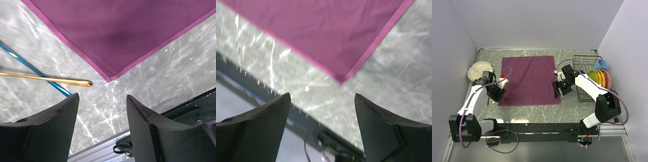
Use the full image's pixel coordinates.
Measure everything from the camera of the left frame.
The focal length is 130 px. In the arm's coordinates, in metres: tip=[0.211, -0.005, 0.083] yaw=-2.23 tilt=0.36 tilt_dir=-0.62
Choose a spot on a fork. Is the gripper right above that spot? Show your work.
Fork: at (32, 69)
Going straight down, the gripper lands at: (105, 69)
Offset right in the image: about -0.120 m
Offset up in the image: about 0.000 m
Image right, in the arm's axes = (cos(yaw), sin(yaw)) = (cos(-2.23), sin(-2.23)) = (-0.612, -0.790)
Image up, in the arm's axes = (-sin(yaw), cos(yaw)) = (0.790, -0.612)
Move = offset right * image right + offset up * image up = -0.120 * (-0.612, -0.790) + 0.000 * (0.790, -0.612) = (0.073, 0.095) m
New position = tip + move = (0.211, -0.005) + (0.073, 0.095) = (0.284, 0.090) m
Length of the move = sqrt(0.073^2 + 0.095^2) = 0.120 m
Lined up (within 0.02 m)? 0.120 >= 0.02, so no
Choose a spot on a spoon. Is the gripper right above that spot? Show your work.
Spoon: at (47, 79)
Going straight down, the gripper lands at: (105, 69)
Offset right in the image: about -0.099 m
Offset up in the image: about -0.018 m
Image right, in the arm's axes = (cos(yaw), sin(yaw)) = (cos(-2.23), sin(-2.23)) = (-0.612, -0.790)
Image up, in the arm's axes = (-sin(yaw), cos(yaw)) = (0.790, -0.612)
Move = offset right * image right + offset up * image up = -0.099 * (-0.612, -0.790) + (-0.018) * (0.790, -0.612) = (0.046, 0.089) m
New position = tip + move = (0.211, -0.005) + (0.046, 0.089) = (0.257, 0.084) m
Length of the move = sqrt(0.046^2 + 0.089^2) = 0.100 m
Lined up (within 0.02 m)? 0.100 >= 0.02, so no
